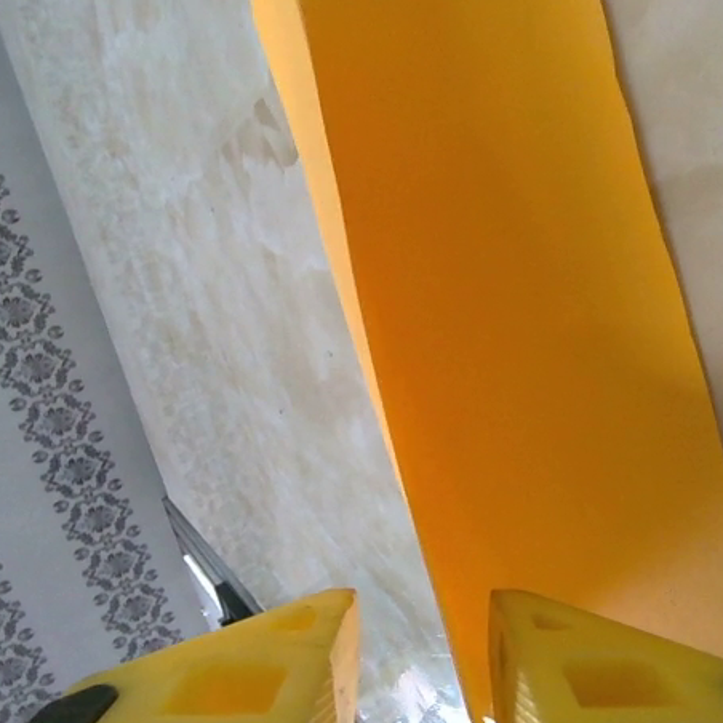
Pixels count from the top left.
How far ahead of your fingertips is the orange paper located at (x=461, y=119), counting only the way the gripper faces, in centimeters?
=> 2.8
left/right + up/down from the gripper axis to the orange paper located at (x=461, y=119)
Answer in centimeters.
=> right: 0.5; up: 6.7
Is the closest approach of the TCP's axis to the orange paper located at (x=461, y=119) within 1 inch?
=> no
